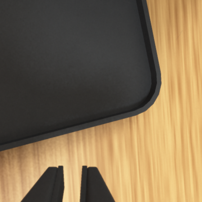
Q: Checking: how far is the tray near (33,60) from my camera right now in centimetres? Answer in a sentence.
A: I'd say 18.2 centimetres.
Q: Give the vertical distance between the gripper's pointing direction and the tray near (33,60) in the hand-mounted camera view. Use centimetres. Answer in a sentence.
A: I'd say 3.2 centimetres up.
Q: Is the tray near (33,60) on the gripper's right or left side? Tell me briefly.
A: Left, that's it.
